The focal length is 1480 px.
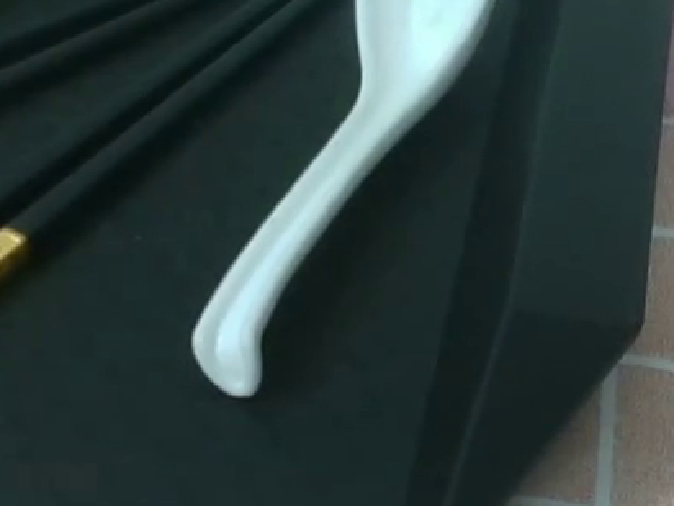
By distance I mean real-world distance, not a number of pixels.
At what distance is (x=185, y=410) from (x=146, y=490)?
0.020m

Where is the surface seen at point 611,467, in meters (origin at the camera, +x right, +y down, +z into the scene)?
(0.052, 0.041, 0.282)

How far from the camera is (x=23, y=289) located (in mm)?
312

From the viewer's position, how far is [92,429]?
0.287 metres

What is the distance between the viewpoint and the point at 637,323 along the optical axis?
0.261 metres

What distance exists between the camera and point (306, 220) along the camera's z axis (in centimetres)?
29.2

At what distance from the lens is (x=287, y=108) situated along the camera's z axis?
35.2cm

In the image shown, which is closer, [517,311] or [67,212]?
[517,311]

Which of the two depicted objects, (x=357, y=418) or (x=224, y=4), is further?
(x=224, y=4)

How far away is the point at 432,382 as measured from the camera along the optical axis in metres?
0.291

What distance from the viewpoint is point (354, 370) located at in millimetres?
295

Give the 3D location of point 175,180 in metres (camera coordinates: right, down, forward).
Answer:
(-0.036, -0.016, 0.335)

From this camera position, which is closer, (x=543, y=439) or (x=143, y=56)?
(x=543, y=439)

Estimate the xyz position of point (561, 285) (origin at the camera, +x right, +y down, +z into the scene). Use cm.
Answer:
(4.0, 0.6, 26.6)

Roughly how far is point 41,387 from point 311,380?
2.10 inches

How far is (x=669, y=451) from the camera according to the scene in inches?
11.19

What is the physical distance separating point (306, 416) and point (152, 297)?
0.046 m

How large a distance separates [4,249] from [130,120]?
0.052 m

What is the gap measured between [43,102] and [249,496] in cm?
12.5

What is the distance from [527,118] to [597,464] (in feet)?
0.247

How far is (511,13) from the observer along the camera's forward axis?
37.5 centimetres
